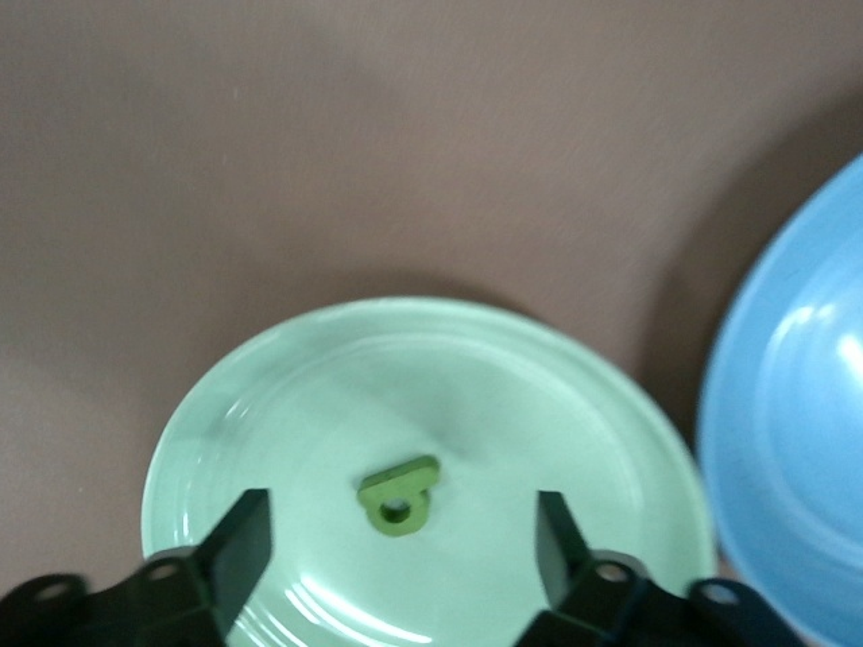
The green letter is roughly 2.6 centimetres across.
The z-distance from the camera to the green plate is 18.7 centimetres.
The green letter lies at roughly 18.9 centimetres from the camera.
